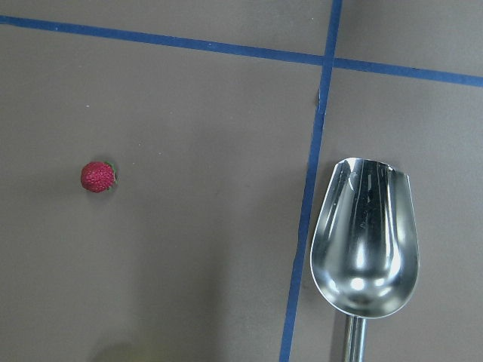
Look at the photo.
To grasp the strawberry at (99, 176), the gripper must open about 1.3 inches.
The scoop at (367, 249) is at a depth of 12.8 inches.
